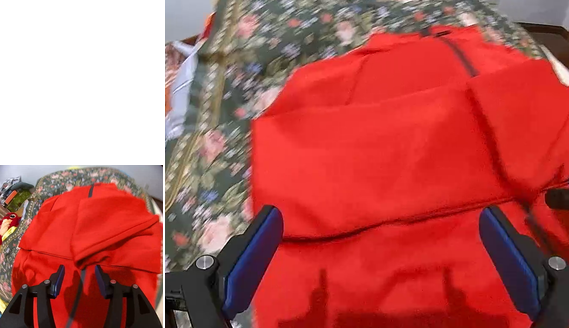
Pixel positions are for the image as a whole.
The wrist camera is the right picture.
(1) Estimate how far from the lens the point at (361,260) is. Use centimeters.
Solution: 21 cm
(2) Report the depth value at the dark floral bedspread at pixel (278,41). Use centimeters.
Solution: 40 cm
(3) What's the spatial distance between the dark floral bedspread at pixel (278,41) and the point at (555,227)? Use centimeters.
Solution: 49 cm
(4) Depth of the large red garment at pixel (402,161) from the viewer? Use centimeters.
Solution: 26 cm
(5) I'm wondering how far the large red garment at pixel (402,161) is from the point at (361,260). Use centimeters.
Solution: 11 cm
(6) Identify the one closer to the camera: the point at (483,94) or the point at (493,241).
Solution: The point at (493,241)
